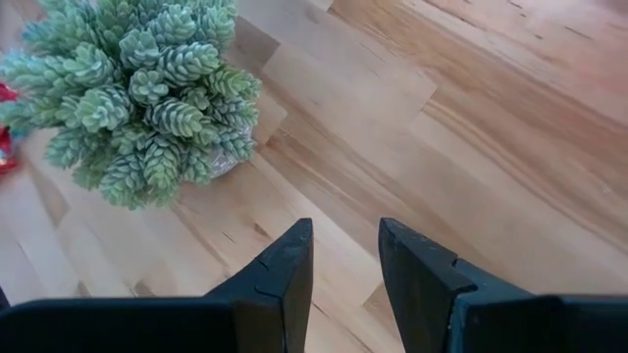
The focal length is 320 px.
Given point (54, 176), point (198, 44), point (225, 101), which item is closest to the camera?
point (198, 44)

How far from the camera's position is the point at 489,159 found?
0.214 metres

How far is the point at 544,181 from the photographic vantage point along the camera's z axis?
7.94 inches

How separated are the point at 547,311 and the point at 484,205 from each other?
7.53 inches

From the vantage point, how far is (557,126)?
20.3 centimetres

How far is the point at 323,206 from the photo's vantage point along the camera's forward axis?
24.8cm

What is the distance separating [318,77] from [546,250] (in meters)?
0.203

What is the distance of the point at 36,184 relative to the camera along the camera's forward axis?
36.7 centimetres

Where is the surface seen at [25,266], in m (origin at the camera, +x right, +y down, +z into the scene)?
(-0.331, 0.101, 0.354)

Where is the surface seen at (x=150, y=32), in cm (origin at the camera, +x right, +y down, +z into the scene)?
(-9.2, -7.8, 17.2)

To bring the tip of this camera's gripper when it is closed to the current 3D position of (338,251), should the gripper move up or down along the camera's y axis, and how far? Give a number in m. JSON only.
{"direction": "down", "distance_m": 0.038}

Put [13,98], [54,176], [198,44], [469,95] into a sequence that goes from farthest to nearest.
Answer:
1. [13,98]
2. [54,176]
3. [469,95]
4. [198,44]

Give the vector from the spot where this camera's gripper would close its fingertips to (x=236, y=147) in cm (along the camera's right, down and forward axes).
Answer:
(-6.4, -3.7, 9.7)

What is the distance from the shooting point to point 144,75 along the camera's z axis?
16.3 cm

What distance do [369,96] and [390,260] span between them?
0.178 meters

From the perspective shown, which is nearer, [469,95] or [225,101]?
[225,101]

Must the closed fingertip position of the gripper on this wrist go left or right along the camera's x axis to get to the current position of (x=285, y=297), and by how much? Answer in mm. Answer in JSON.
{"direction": "left", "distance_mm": 17}

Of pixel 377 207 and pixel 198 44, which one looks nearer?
pixel 198 44

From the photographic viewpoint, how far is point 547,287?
0.634ft

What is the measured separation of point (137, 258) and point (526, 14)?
380 mm

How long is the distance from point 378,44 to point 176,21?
150mm

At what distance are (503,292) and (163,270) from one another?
0.298 metres

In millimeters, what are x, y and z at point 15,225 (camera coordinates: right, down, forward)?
(-357, 57, 370)

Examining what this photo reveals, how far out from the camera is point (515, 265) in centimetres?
20.0

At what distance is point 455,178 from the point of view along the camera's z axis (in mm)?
219

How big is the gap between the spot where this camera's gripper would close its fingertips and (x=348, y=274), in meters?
0.137

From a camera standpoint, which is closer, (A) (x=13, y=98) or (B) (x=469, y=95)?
(B) (x=469, y=95)
